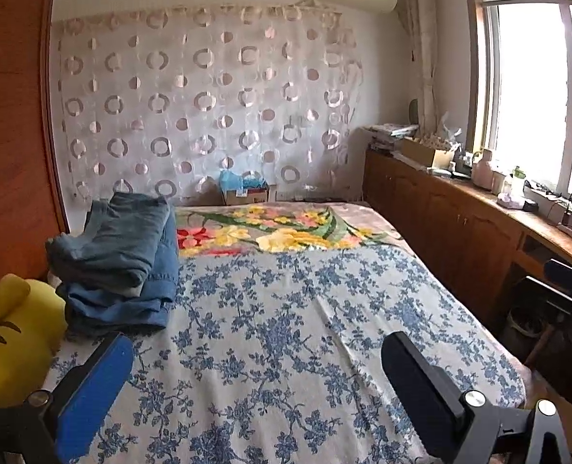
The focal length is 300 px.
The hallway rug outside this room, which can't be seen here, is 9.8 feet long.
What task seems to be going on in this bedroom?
It looks like the robot is about to tidy the bed or handle the folded fabric on it, though the exact task isn't clear.

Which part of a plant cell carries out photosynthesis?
The chloroplast

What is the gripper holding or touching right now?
The gripper's jaws are open and don't appear to be holding anything.

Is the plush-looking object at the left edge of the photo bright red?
No, it is yellow.

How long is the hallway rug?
The hallway rug is 9.8 feet long.

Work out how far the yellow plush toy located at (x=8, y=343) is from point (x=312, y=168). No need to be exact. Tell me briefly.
roughly 7 ft

